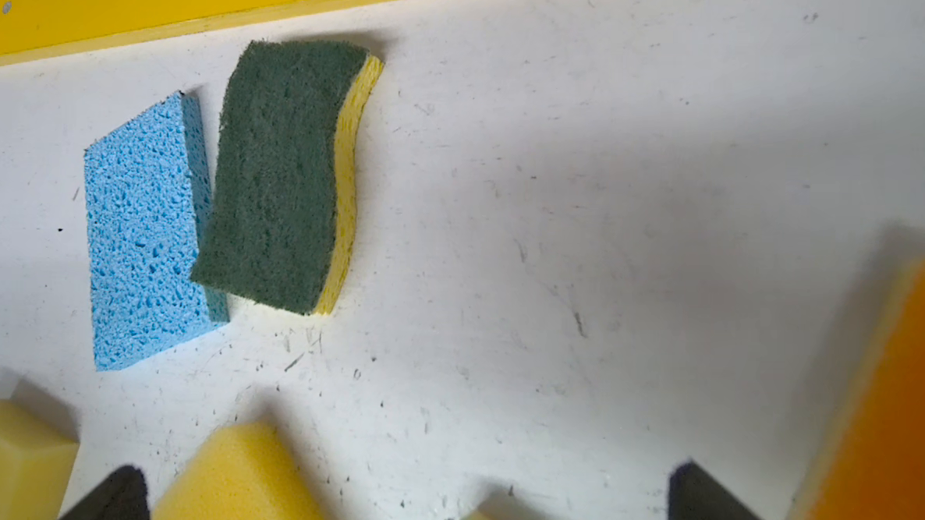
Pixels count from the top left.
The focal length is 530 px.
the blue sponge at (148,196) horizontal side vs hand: left
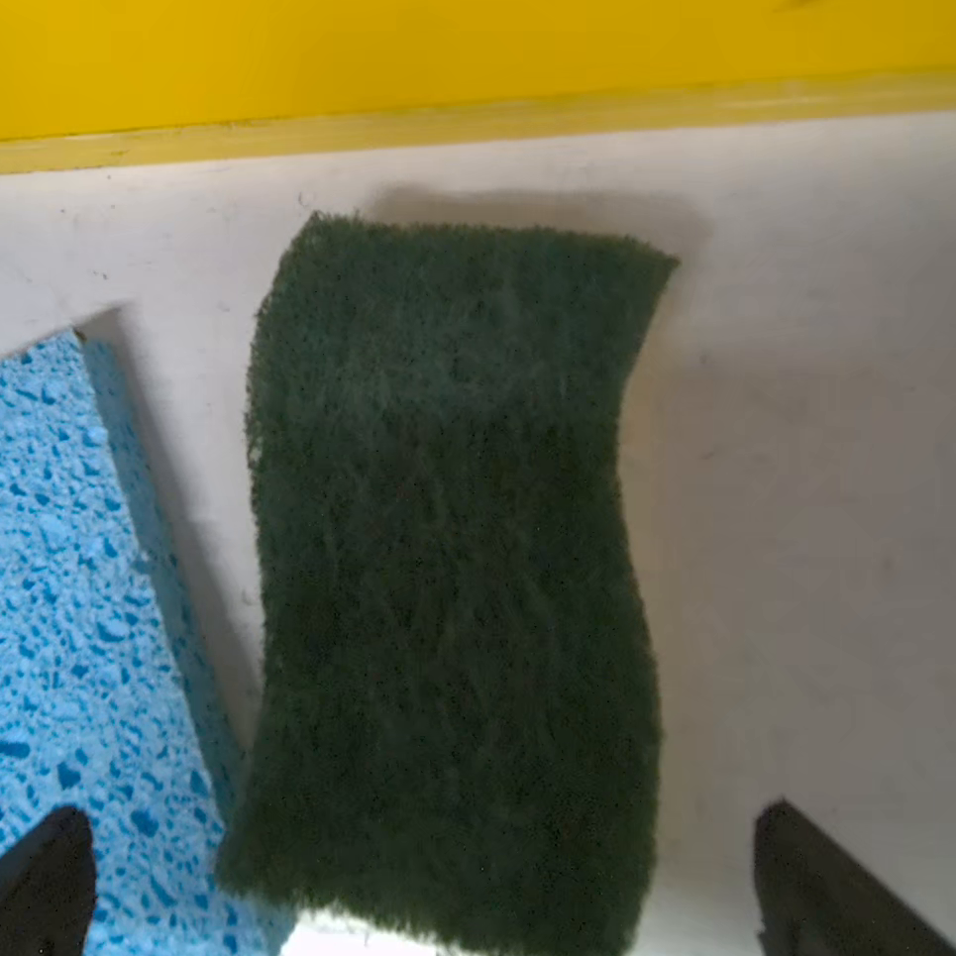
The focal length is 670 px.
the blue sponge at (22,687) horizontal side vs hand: left
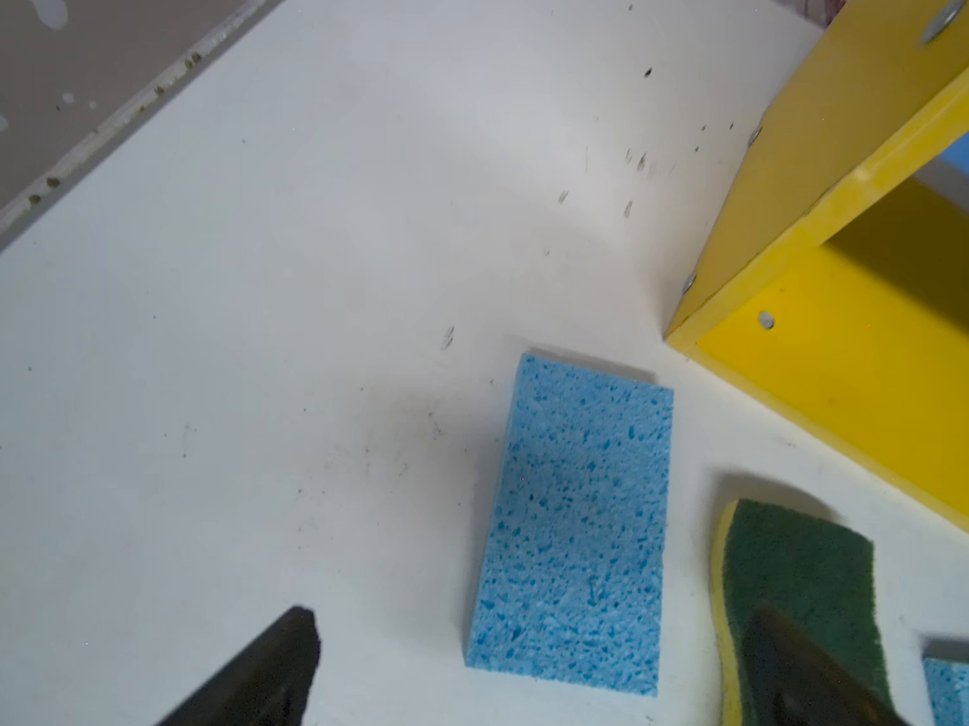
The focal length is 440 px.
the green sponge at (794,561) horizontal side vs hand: right
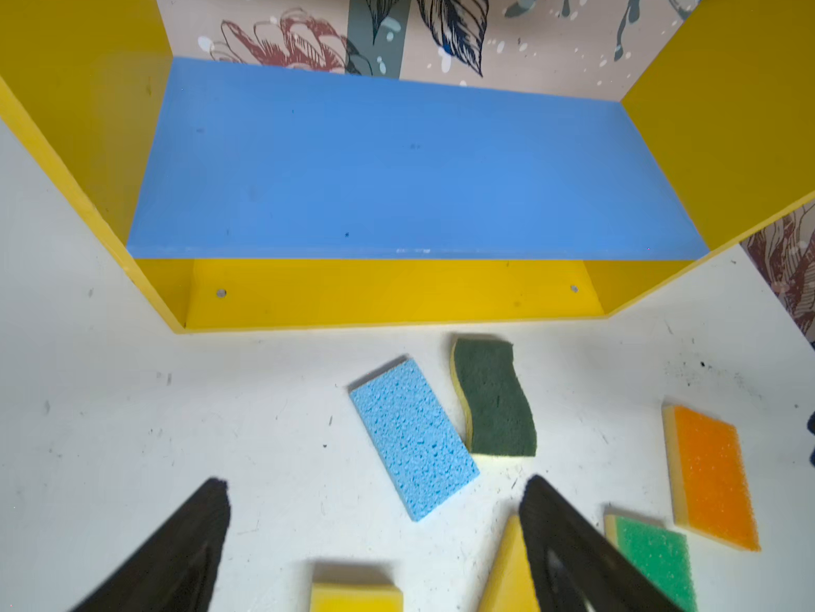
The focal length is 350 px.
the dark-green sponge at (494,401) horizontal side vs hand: right
